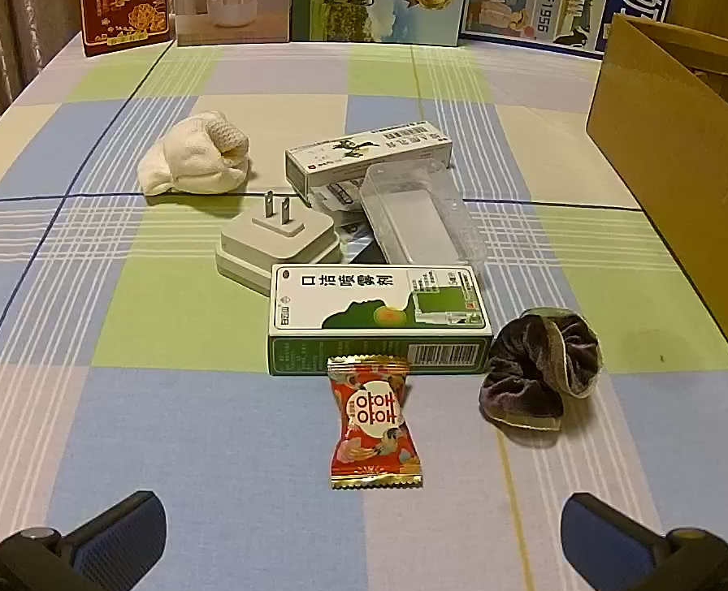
Compare the spot at pixel x=127, y=336 with the spot at pixel x=4, y=402: which one is closer to the camera?
spot at pixel x=4, y=402
Would you say the spot at pixel x=324, y=546 lies more than 52 centimeters from where the camera is? Yes or no?
No.
Of the two, the spot at pixel x=334, y=302 and the spot at pixel x=304, y=86, which is closest to the camera?
spot at pixel x=334, y=302
the spot at pixel x=549, y=583 further than 40 centimeters from cam
Yes or no?
No.
